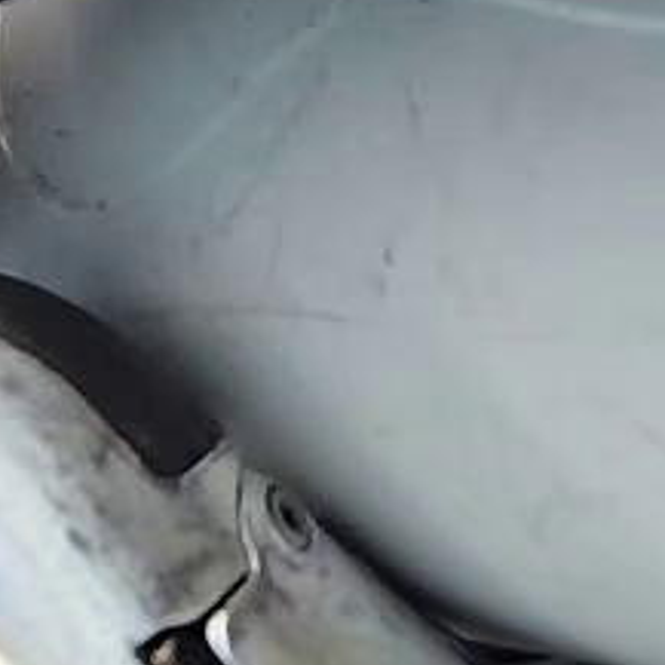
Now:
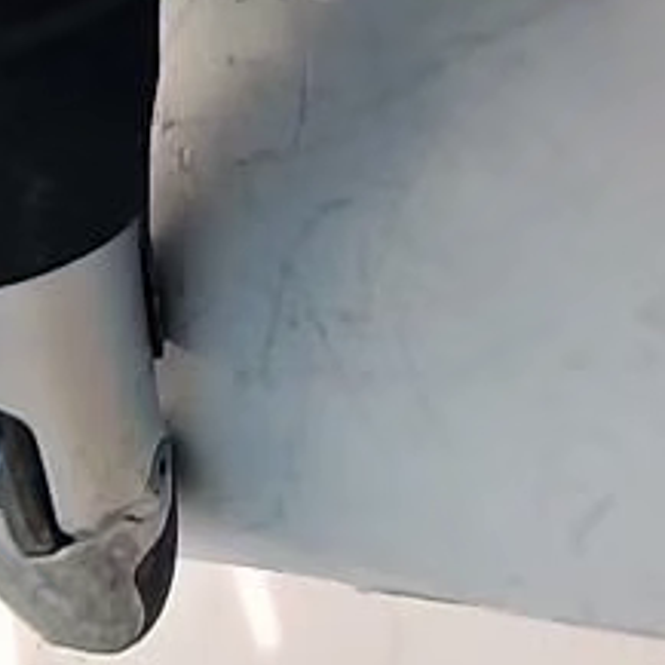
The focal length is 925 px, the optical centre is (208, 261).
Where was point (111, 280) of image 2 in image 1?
moved
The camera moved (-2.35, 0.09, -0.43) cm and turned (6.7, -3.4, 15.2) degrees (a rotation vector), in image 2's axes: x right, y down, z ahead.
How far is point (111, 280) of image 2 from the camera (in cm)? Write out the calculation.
Same point in image 1: it moved, so can't triangulate
Depth ≈ 7.2 cm
